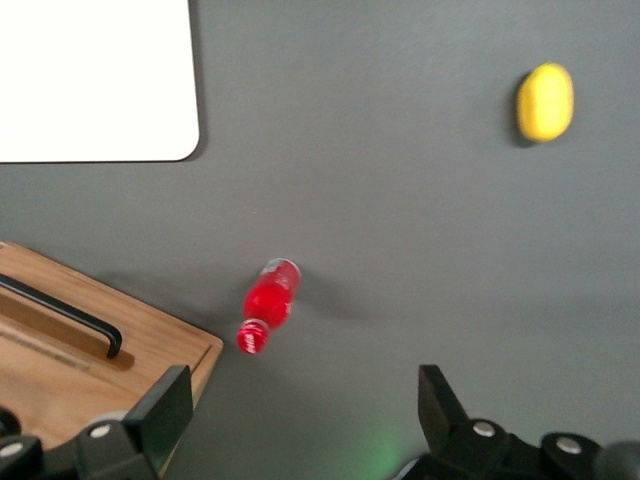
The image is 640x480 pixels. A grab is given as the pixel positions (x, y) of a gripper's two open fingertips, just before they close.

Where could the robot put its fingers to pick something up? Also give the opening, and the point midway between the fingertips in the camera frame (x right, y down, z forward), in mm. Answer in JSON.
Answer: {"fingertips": [[507, 115], [574, 95]], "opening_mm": 83, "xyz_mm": [264, -165, 466]}

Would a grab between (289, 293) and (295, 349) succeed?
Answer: No

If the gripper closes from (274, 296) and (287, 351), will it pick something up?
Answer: No

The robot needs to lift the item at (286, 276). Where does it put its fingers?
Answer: [[240, 297], [265, 355]]

